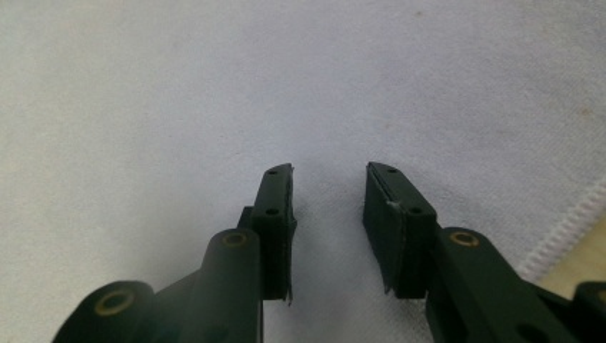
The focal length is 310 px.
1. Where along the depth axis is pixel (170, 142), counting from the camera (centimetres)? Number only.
16.1
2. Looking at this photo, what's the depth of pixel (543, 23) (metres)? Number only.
0.127
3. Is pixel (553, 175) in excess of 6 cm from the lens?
Yes.
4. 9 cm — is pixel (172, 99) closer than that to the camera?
No.
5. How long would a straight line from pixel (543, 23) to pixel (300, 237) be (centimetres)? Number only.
13.2
